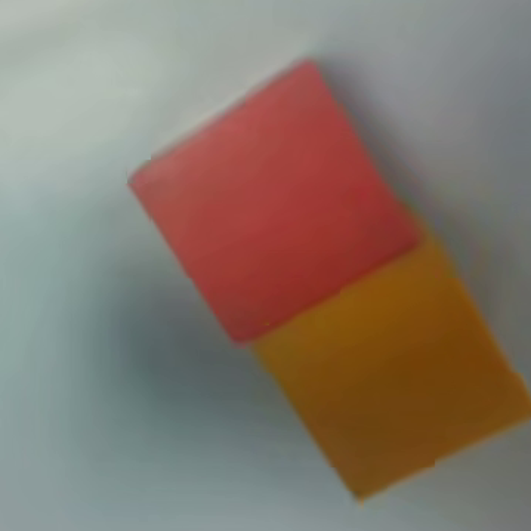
> Sweeping across the picture rightward, which of the orange block at [392, 371] or the red block at [274, 209] gets touched last?
The orange block.
> Suppose the red block at [274, 209] gets towed away from the orange block at [392, 371]. Which side of the red block at [274, 209] is at the front, right or left?
Left.
